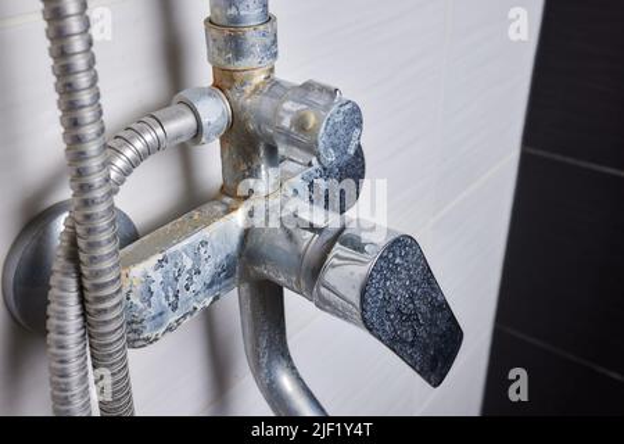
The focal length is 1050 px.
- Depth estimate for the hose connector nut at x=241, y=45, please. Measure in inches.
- 17.8 in.
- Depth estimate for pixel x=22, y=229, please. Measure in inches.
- 17.8 in.
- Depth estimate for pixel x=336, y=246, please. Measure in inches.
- 18.4 in.
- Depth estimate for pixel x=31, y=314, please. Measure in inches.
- 18.1 in.
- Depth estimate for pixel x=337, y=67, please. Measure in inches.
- 23.0 in.
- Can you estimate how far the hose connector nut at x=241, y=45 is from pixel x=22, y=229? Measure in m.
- 0.123 m.
